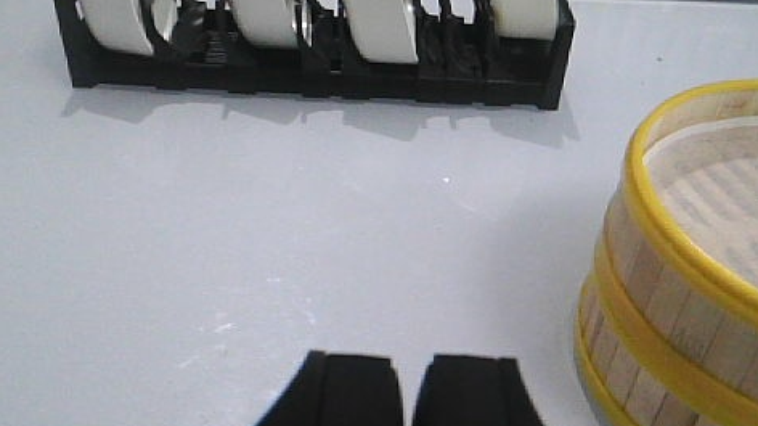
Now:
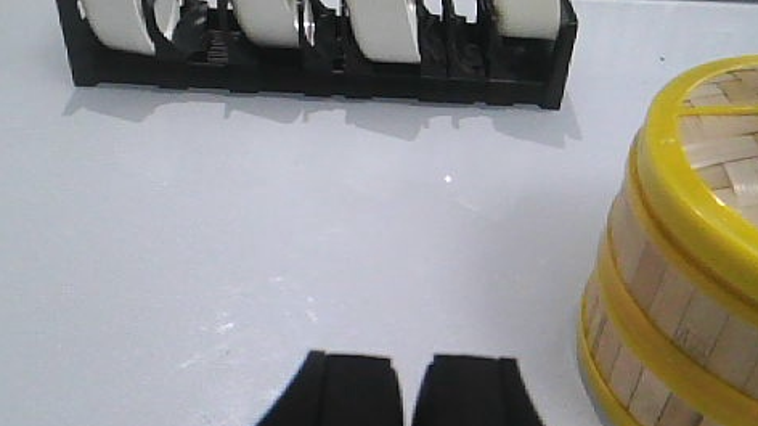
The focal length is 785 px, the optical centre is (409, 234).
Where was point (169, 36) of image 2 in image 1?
[167, 37]
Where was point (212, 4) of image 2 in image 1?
[210, 4]
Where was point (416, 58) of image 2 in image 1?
[414, 59]
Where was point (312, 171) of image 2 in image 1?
[310, 171]
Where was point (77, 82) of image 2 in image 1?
[76, 84]
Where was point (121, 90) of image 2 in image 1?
[119, 91]
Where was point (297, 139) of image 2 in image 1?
[295, 139]
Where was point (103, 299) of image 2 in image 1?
[101, 300]
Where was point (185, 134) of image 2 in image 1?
[183, 135]
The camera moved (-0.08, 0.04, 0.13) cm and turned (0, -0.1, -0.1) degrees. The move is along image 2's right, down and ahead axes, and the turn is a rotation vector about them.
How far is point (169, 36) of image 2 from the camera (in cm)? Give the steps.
Match in image 1: (167, 37)
Lens distortion: small
With the camera's turn undone = (167, 37) rotated by (0, 0.1, 0.1) degrees = (169, 37)
Parallax in y = 37 - 36 = 1 px, too small to triangulate
Depth: about 65.4 cm
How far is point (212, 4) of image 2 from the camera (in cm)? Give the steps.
Match in image 1: (210, 4)
Lens distortion: small
With the camera's turn undone = (210, 4) rotated by (0, 0.1, 0.1) degrees = (212, 4)
Parallax in x = 212 - 212 = 0 px, too small to triangulate
Depth: about 74.3 cm
